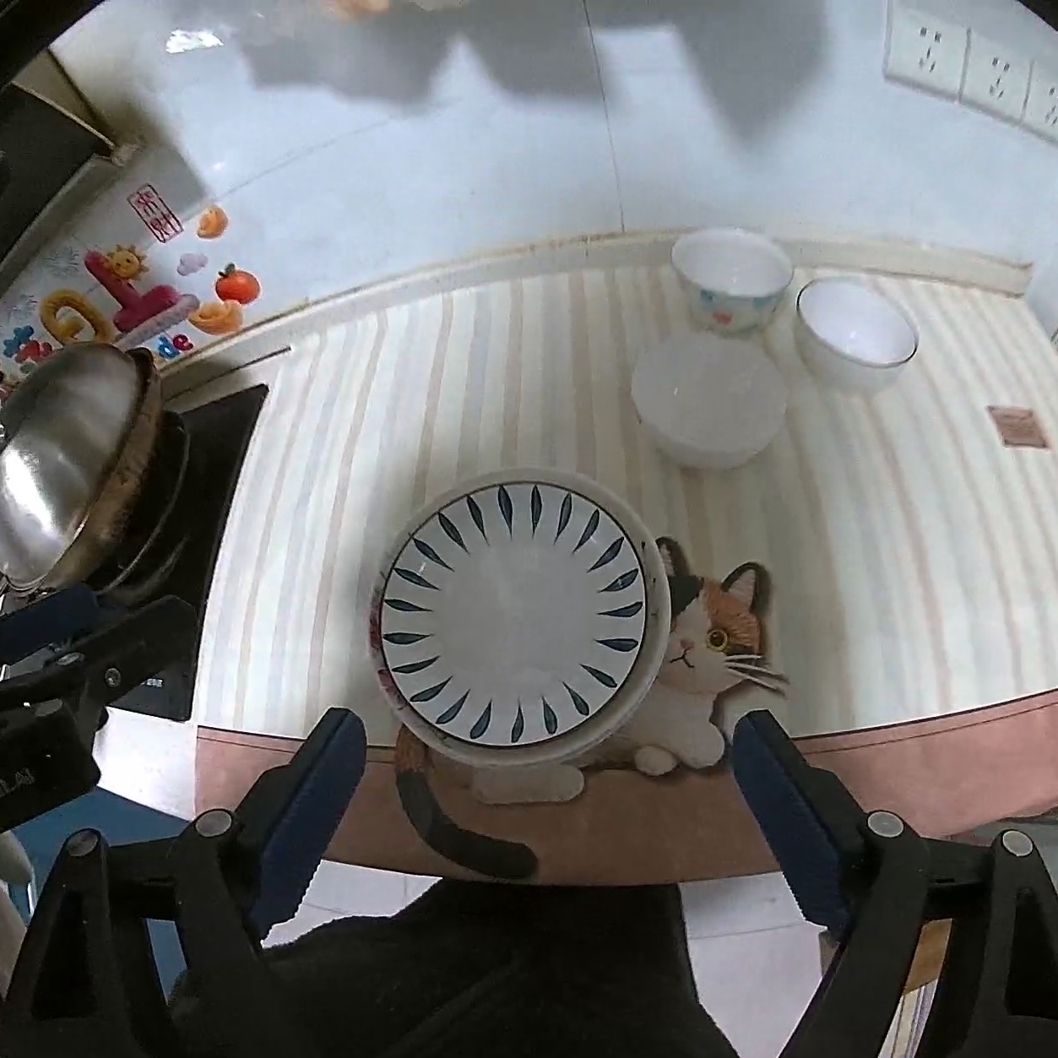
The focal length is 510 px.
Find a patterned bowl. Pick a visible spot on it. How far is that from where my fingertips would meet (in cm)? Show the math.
Where the fingertips would meet: pixel (546, 712), depth ≈ 12.9 cm
Patterned bowl: pixel (519, 599), depth ≈ 34.8 cm
Forward = object depth − fingertip depth = 34.8 − 12.9 = 21.9 cm
Right of the fingertips ≈ -1.6 cm
Down from the fingertips ≈ -1.7 cm
Straight-line distance = √(forward² + right² + down²) = √(21.9² + (-1.6)² + (-1.7)²) = 22.0 cm
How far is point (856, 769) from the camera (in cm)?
27.9
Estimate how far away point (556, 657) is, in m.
0.332
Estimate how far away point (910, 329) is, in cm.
34.1
